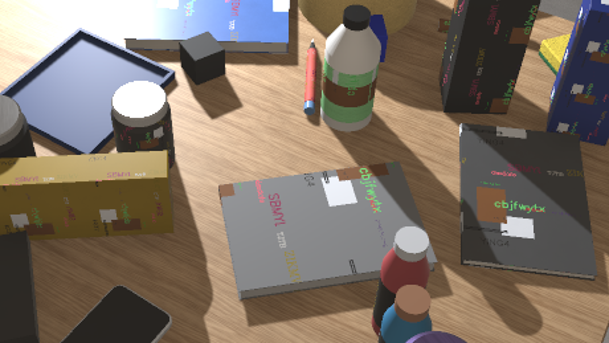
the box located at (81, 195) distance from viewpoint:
35 inches
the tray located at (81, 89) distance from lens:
43 inches
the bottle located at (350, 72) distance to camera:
39 inches
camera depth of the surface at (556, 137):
42 inches
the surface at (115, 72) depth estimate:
44 inches
